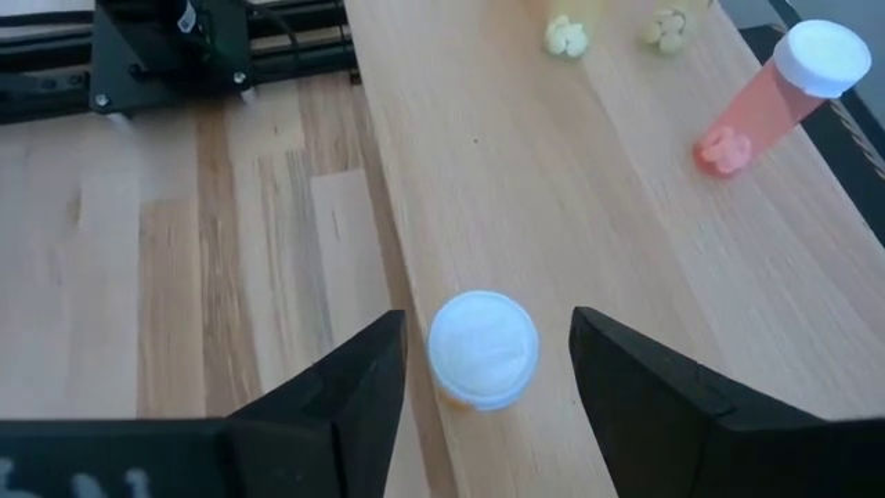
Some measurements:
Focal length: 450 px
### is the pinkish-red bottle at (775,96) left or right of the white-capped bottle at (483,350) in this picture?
right

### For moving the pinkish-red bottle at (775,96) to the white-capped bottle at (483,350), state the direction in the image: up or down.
down

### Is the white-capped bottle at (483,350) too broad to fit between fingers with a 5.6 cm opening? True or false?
false

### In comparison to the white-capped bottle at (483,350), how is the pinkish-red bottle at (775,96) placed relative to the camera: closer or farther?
farther

